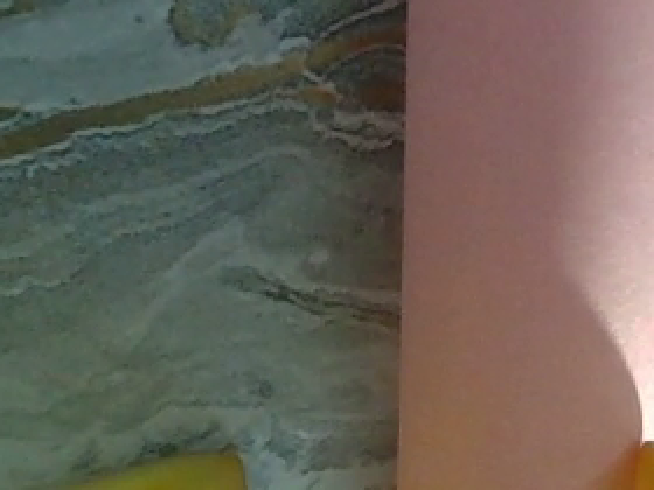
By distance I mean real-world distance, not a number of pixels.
The distance separating the spot at (92, 204) and the spot at (108, 215) is roughly 0.2 cm.
Relative to the camera, the spot at (92, 204) sits at a depth of 7.9 cm.
In camera coordinates, the spot at (426, 311) has a depth of 9.2 cm.
Between the spot at (101, 101) and the spot at (561, 458), the one lying at greater depth is the spot at (561, 458).
Measured from the camera, the spot at (38, 332) is 8.3 cm away.
From the viewpoint of this photo, the spot at (108, 215) is 8.0 cm away.
distance from the spot at (393, 101) to the spot at (38, 332) is roughly 3.7 cm
